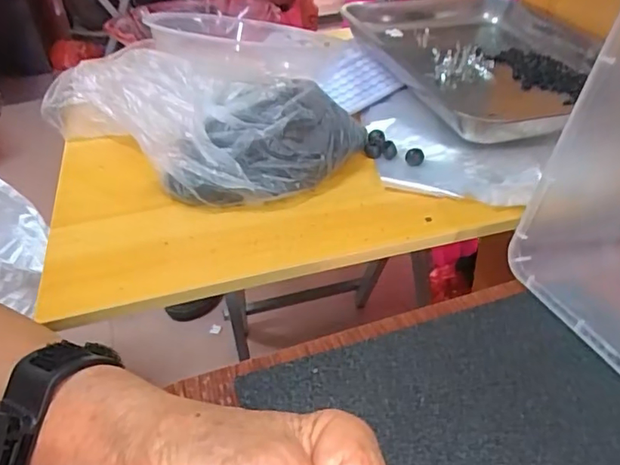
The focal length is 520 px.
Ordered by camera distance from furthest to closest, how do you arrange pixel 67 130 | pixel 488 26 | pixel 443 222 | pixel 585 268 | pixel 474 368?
pixel 488 26
pixel 67 130
pixel 443 222
pixel 585 268
pixel 474 368

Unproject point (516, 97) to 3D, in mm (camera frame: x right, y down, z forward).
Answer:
(229, -149, 576)

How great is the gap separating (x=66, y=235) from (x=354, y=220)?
244mm

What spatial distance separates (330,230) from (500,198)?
15.1cm

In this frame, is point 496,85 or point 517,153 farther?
point 496,85

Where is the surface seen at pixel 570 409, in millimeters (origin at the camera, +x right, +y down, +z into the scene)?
(144, 98, 287)

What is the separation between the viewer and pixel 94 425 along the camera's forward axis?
19.9 cm

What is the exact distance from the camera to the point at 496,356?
0.317m

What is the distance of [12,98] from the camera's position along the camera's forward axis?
2089 millimetres

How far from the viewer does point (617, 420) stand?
28.1 centimetres

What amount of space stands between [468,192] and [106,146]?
38.8 centimetres

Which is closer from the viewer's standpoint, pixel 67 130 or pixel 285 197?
pixel 285 197

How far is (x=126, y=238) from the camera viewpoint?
1.427 feet

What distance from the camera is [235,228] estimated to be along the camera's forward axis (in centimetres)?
43.8

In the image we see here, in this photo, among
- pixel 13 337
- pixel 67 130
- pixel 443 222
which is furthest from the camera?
pixel 67 130

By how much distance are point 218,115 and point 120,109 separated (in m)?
0.106

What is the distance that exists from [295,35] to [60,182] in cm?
36.3

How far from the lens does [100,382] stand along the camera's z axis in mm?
214

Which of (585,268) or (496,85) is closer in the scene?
(585,268)

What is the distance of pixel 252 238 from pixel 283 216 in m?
0.041

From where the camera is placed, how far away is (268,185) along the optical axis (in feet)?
1.482

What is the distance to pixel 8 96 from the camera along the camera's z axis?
210.5 centimetres

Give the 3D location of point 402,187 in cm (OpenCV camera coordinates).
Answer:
(8.5, -4.1, 47.8)
